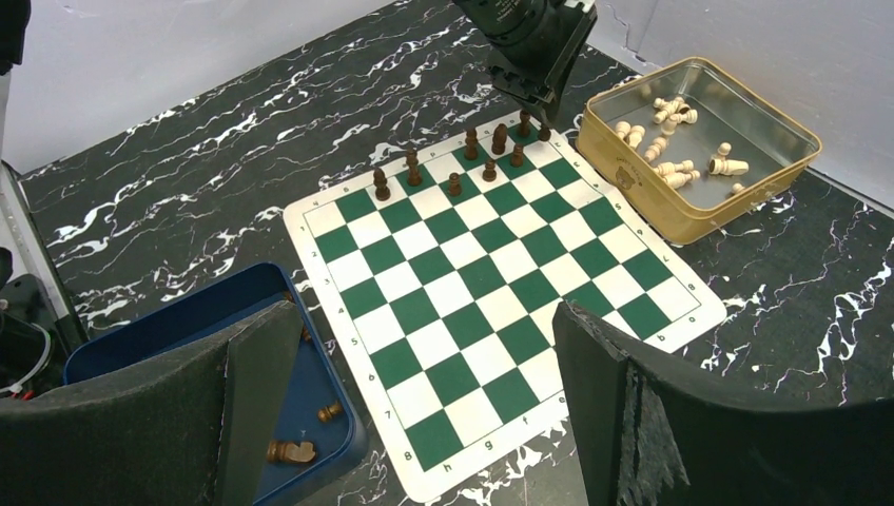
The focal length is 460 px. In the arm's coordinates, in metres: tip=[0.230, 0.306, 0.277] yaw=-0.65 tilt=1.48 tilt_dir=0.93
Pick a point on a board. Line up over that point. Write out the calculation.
Board: pixel (442, 271)
Where the gripper would land: (451, 464)
Offset right in the image ≈ -0.007 m
Offset up in the image ≈ 0.177 m
Image right, in the arm's axes = (cos(yaw), sin(yaw)) = (cos(-0.65), sin(-0.65)) = (0.796, -0.605)
Image up, in the arm's axes = (-sin(yaw), cos(yaw)) = (0.605, 0.796)
Move = offset right × image right + offset up × image up = -0.007 × (0.796, -0.605) + 0.177 × (0.605, 0.796) = (0.102, 0.145) m
Goal = tip + move = (0.230, 0.306) + (0.102, 0.145) = (0.332, 0.451) m
Length of the move = √(0.102² + 0.145²) = 0.177 m
Lined up before the move (within 0.02 m)? 0.177 ≥ 0.02, so no
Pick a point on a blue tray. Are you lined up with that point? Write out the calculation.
Blue tray: pixel (209, 310)
Where the gripper would land: (451, 464)
Offset right in the image ≈ -0.218 m
Offset up in the image ≈ 0.126 m
Image right, in the arm's axes = (cos(yaw), sin(yaw)) = (cos(-0.65), sin(-0.65)) = (0.796, -0.605)
Image up, in the arm's axes = (-sin(yaw), cos(yaw)) = (0.605, 0.796)
Move = offset right × image right + offset up × image up = -0.218 × (0.796, -0.605) + 0.126 × (0.605, 0.796) = (-0.097, 0.232) m
Goal = tip + move = (0.230, 0.306) + (-0.097, 0.232) = (0.133, 0.538) m
Length of the move = √((-0.097)² + 0.232²) = 0.251 m
Lined up (within 0.02 m)? 0.251 ≥ 0.02, so no
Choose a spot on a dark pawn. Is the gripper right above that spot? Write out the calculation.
Dark pawn: pixel (488, 174)
Where the gripper would land: (451, 464)
Offset right in the image ≈ 0.046 m
Offset up in the image ≈ 0.296 m
Image right, in the arm's axes = (cos(yaw), sin(yaw)) = (cos(-0.65), sin(-0.65)) = (0.796, -0.605)
Image up, in the arm's axes = (-sin(yaw), cos(yaw)) = (0.605, 0.796)
Move = offset right × image right + offset up × image up = 0.046 × (0.796, -0.605) + 0.296 × (0.605, 0.796) = (0.216, 0.208) m
Goal = tip + move = (0.230, 0.306) + (0.216, 0.208) = (0.446, 0.514) m
Length of the move = √(0.216² + 0.208²) = 0.300 m
Lined up (within 0.02 m)? 0.300 ≥ 0.02, so no
